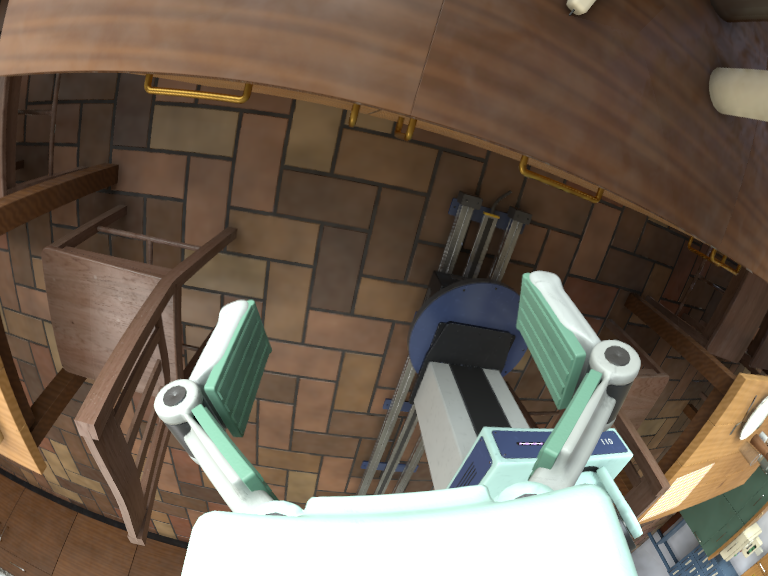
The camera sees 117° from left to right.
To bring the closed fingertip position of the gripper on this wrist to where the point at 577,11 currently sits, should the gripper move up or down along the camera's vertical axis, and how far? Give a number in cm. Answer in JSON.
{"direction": "up", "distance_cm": 27.6}

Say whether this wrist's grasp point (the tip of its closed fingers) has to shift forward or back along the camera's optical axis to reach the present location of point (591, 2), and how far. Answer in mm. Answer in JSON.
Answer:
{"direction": "forward", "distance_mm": 111}

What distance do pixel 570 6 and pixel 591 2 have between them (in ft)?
0.075

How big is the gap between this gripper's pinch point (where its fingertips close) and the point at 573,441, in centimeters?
8.1

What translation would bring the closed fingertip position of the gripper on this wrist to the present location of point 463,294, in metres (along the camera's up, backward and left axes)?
(-0.011, -0.990, -0.240)

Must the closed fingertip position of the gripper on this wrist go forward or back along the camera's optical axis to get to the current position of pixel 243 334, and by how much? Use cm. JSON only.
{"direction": "back", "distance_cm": 1.9}

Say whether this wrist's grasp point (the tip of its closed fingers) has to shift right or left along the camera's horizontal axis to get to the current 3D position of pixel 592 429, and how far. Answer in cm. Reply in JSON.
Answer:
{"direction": "right", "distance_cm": 4.9}

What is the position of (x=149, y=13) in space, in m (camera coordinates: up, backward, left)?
(0.256, -0.234, 0.219)

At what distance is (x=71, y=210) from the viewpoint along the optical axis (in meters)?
1.086

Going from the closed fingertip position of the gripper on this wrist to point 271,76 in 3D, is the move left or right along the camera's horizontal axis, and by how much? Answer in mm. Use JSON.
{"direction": "left", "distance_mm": 100}

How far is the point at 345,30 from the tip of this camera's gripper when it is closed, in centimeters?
26.9

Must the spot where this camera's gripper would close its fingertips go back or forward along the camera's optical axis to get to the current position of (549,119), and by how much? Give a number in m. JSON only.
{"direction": "forward", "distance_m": 0.181}

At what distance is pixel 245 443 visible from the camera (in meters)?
1.653

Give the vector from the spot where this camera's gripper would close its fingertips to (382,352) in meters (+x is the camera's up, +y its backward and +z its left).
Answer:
(-0.248, -1.345, 0.008)

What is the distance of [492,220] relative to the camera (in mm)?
1255

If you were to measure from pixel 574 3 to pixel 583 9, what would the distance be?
0.010 meters

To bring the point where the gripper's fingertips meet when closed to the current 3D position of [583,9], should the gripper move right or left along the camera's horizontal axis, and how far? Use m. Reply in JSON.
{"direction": "right", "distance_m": 0.188}

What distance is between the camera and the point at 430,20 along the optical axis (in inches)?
10.65

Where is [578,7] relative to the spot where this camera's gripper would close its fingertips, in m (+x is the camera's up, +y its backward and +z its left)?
(0.276, -0.116, -0.183)
